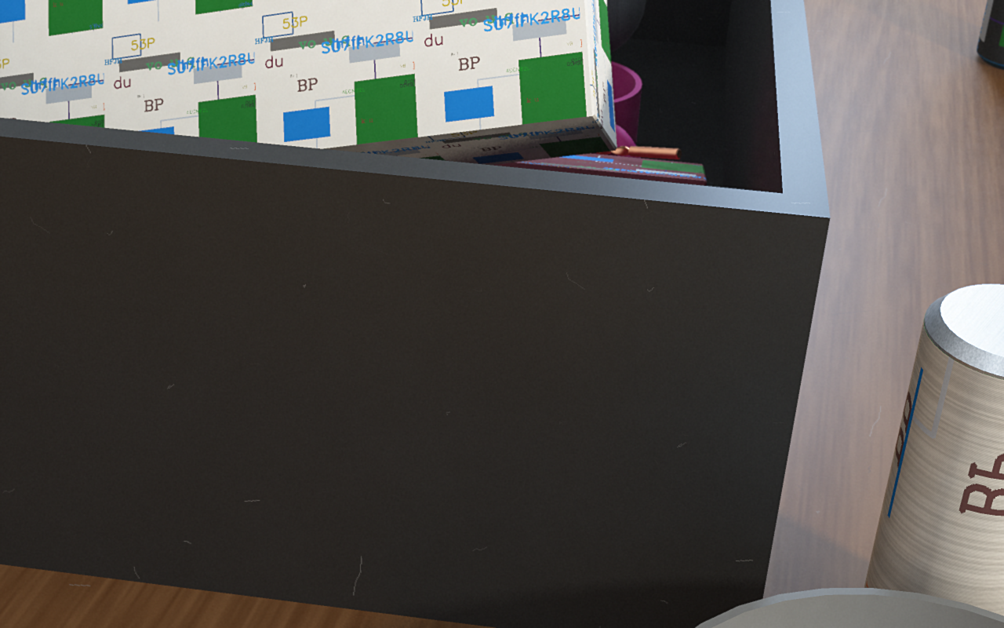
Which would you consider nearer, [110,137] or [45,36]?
[110,137]

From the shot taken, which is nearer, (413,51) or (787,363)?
(787,363)

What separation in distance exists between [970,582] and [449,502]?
0.17m

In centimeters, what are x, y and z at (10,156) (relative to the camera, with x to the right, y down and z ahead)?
(-14.7, -4.7, 43.7)

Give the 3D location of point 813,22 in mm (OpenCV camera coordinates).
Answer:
(226, -212, 1057)

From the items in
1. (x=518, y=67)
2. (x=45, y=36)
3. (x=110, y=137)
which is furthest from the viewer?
(x=45, y=36)

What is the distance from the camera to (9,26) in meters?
0.60

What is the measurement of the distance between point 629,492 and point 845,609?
2.98 inches

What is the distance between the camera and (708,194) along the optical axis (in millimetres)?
420

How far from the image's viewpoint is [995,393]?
420mm

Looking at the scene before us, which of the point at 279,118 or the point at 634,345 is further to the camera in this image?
the point at 279,118

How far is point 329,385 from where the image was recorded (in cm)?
46.4

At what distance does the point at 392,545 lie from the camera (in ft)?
1.62

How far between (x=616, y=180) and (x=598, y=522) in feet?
0.39

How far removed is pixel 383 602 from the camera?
1.665 ft

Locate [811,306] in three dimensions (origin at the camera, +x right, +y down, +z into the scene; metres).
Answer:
(0.090, -0.002, 0.425)

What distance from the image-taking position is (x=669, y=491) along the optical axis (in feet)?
1.53

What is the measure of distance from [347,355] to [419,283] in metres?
0.04

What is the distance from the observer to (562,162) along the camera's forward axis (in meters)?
0.63

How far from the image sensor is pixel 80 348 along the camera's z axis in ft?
1.54

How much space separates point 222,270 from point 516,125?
0.14 meters

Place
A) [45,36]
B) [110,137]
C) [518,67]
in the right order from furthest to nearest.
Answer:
[45,36] → [518,67] → [110,137]

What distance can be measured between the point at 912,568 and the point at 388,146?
0.25 meters
